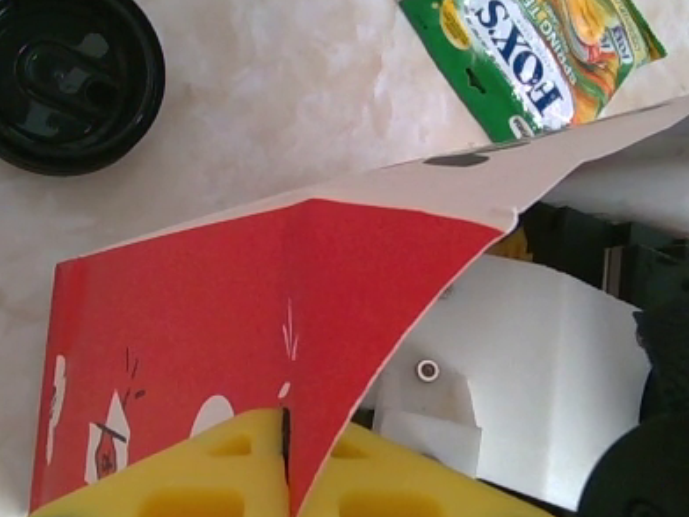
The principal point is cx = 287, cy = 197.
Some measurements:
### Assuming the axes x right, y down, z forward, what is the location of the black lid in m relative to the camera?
[-0.103, -0.056, 0.312]

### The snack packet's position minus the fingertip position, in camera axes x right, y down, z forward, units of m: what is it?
[0.150, -0.135, 0.326]

